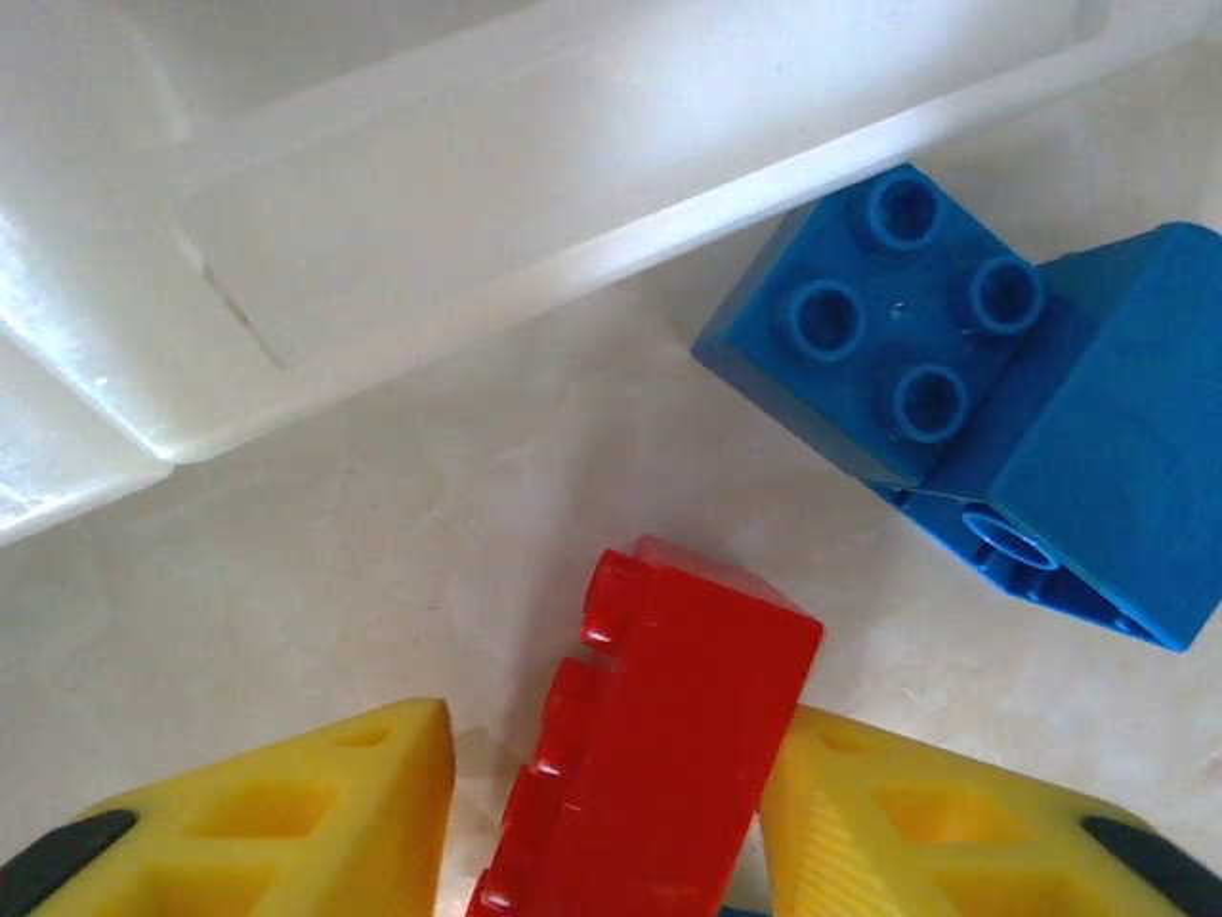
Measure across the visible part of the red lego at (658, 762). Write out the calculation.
Real size ≈ 2.5 cm
Edges: (544, 720), (757, 800)
Apparent size = √((757 − 544)² + (800 − 720)²) = 228 px
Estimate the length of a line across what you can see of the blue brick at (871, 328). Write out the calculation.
Real size ≈ 3.5 cm
Edges: (794, 433), (960, 209)
Apparent size = √((960 − 794)² + (433 − 209)²) = 279 px
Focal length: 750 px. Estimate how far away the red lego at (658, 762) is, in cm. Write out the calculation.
Depth = focal length × real size / apparent size = 750 × 2.5 / 228 = 8.2 cm
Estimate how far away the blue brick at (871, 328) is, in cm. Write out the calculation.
Depth = focal length × real size / apparent size = 750 × 3.5 / 279 = 9.4 cm
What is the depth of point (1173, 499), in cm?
8.4
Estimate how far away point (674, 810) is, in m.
0.08
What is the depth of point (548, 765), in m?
0.08
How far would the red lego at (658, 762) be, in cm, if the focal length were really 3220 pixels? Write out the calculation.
Depth = focal length × real size / apparent size = 3220 × 2.5 / 228 = 35.3 cm
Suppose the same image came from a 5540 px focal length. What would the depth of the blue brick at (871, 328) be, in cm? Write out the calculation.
Depth = focal length × real size / apparent size = 5540 × 3.5 / 279 = 69.5 cm
